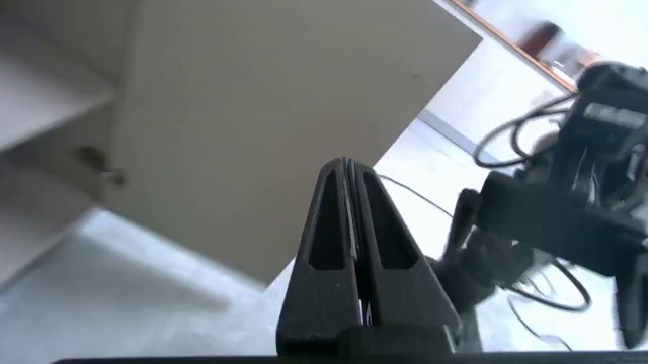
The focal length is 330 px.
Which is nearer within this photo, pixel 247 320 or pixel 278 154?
pixel 278 154

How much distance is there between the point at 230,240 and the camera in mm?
638

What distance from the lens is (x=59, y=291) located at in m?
0.589

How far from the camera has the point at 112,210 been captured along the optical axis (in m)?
0.602

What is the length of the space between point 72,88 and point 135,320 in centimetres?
44.6

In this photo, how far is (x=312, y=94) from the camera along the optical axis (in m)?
0.436

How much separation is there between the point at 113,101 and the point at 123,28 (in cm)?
11.0

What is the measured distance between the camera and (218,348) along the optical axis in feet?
2.280

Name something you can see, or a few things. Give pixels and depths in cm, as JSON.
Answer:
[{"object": "door panel", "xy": [273, 111], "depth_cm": 46.4}]

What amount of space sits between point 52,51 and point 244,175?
0.993 ft

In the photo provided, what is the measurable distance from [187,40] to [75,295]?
1.697 ft

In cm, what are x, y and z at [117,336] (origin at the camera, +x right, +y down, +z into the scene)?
(-37.9, 28.1, 60.0)

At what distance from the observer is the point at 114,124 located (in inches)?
19.31

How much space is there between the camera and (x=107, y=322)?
0.604 metres

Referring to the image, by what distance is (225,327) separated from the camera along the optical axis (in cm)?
73.2

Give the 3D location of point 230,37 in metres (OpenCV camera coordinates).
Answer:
(-0.115, -0.182, 0.405)

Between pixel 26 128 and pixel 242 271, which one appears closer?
pixel 26 128

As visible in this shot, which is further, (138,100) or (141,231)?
(141,231)
